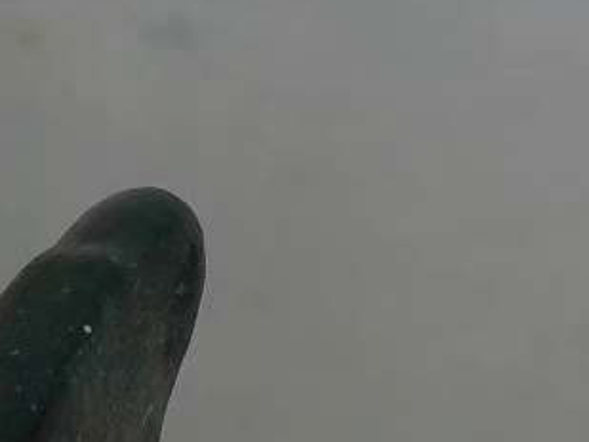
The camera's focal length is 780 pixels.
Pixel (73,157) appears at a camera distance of 477 mm.
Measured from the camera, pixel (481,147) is 433 mm away.
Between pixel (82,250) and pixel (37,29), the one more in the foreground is pixel (82,250).
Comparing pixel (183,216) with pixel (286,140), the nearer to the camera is pixel (183,216).
